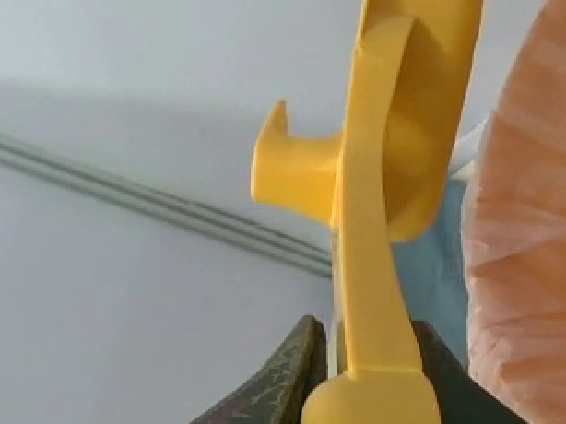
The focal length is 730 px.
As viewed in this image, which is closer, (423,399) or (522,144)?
(423,399)

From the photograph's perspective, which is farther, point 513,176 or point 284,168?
point 513,176

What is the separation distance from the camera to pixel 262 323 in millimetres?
1086

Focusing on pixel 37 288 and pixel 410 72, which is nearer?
pixel 410 72

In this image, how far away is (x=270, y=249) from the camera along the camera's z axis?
1129 mm

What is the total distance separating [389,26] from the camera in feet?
0.557

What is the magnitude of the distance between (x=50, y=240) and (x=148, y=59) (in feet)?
1.031

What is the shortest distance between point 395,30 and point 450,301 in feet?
1.956

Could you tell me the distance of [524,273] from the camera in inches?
10.33

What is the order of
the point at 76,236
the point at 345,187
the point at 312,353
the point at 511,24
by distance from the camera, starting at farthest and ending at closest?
the point at 76,236 → the point at 511,24 → the point at 345,187 → the point at 312,353

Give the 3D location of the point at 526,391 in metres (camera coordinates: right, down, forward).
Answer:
(0.076, 0.056, 0.216)

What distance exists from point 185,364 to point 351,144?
0.908 m

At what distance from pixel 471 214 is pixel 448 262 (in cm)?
48.5

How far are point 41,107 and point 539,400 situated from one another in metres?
0.864

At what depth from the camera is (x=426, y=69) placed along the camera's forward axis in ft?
0.571

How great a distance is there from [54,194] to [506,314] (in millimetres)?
894

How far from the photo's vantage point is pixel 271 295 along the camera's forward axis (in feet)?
3.652

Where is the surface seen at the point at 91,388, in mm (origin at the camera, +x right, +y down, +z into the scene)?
(-240, 225, 956)

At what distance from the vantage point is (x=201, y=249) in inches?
43.36

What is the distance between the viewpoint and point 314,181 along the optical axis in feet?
0.515

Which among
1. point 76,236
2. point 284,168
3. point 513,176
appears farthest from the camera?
point 76,236

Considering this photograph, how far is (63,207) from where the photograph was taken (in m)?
1.047

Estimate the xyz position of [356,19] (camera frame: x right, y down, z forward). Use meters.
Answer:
(0.075, -0.193, 0.728)
